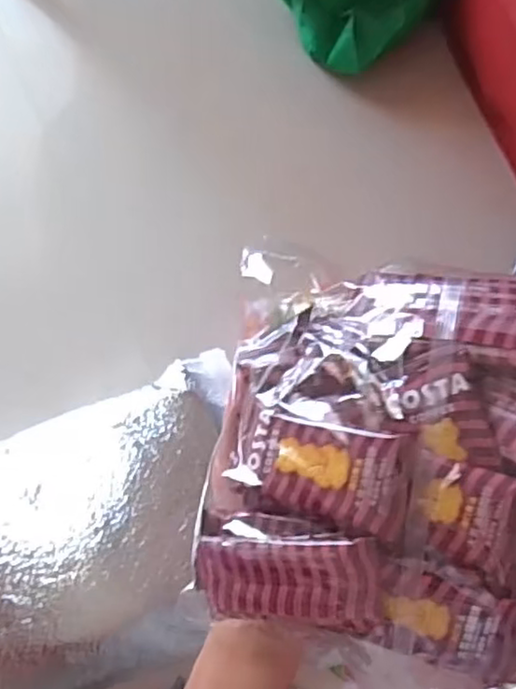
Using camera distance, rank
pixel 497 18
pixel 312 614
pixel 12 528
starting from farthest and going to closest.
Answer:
pixel 497 18 > pixel 12 528 > pixel 312 614

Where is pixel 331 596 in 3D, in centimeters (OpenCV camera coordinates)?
(3.2, 11.3, 27.7)

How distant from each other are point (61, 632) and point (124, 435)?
0.17m

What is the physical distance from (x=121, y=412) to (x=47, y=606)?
17.6cm

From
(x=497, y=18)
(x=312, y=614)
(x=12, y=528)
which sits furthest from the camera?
(x=497, y=18)

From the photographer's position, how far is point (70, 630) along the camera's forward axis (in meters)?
0.51

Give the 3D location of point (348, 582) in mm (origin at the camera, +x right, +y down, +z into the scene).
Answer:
(40, 105, 274)

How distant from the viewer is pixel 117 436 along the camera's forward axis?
58.2 cm

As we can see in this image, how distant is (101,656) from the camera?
51.4cm

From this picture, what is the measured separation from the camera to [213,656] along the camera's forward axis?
334mm

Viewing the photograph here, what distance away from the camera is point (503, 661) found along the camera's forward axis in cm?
26.3

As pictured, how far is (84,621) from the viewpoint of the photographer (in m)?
0.51

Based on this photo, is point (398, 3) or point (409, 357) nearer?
point (409, 357)

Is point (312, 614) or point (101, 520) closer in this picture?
point (312, 614)

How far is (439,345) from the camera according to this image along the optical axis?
11.05 inches

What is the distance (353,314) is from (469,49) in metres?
0.47

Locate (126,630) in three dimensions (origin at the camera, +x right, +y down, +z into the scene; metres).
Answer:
(-0.107, 0.233, 0.514)

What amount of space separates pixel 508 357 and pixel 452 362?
23mm

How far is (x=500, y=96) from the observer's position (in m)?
0.64

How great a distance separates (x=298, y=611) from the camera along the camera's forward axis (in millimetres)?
285

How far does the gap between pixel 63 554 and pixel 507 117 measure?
1.858ft

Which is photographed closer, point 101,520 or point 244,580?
point 244,580
